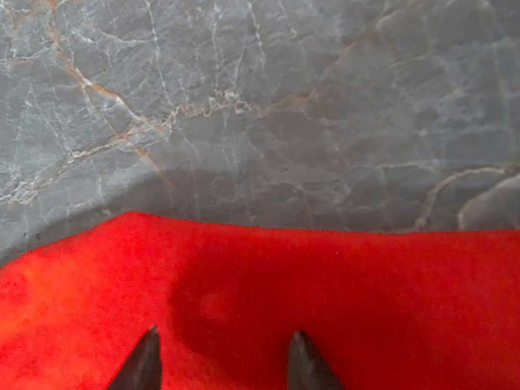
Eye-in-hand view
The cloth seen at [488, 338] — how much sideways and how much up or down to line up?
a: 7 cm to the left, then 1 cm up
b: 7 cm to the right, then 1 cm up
b
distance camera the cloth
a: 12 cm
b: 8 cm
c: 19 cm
b
